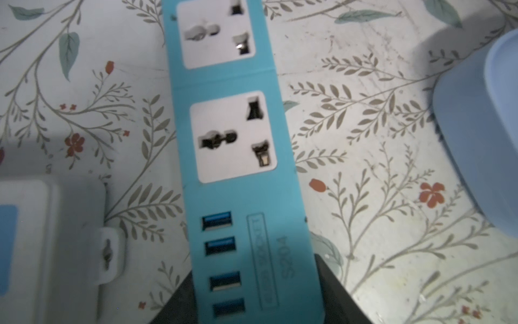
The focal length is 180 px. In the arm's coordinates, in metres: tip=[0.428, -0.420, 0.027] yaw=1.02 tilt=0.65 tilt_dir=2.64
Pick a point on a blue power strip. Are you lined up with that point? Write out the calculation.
Blue power strip: at (263, 252)
Where the gripper would land, going straight down: (258, 262)
Error right in the image ≈ 0.004 m
Error up in the image ≈ 0.015 m
Image right, in the arm's axes = (cos(yaw), sin(yaw)) = (cos(1.02), sin(1.02)) = (0.523, 0.852)
Image up, in the arm's axes = (-sin(yaw), cos(yaw)) = (-0.852, 0.523)
Move = error right × image right + error up × image up = 0.004 × (0.523, 0.852) + 0.015 × (-0.852, 0.523) = (-0.011, 0.011) m
Goal = tip + move = (0.428, -0.420) + (-0.011, 0.011) = (0.417, -0.409) m
Distance to move = √((-0.011)² + 0.011²) = 0.016 m
Lined up (within 0.02 m)? 0.016 < 0.02, so yes
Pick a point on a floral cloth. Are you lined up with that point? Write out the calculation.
Floral cloth: at (414, 252)
Where the gripper would land, going straight down: (258, 262)
Error right in the image ≈ 0.085 m
Error up in the image ≈ 0.004 m
Image right, in the arm's axes = (cos(yaw), sin(yaw)) = (cos(1.02), sin(1.02)) = (0.523, 0.852)
Image up, in the arm's axes = (-sin(yaw), cos(yaw)) = (-0.852, 0.523)
Move = error right × image right + error up × image up = 0.085 × (0.523, 0.852) + 0.004 × (-0.852, 0.523) = (0.041, 0.075) m
Goal = tip + move = (0.428, -0.420) + (0.041, 0.075) = (0.469, -0.345) m
Distance to move = √(0.041² + 0.075²) = 0.085 m
Lined up (within 0.02 m)? 0.085 ≥ 0.02, so no
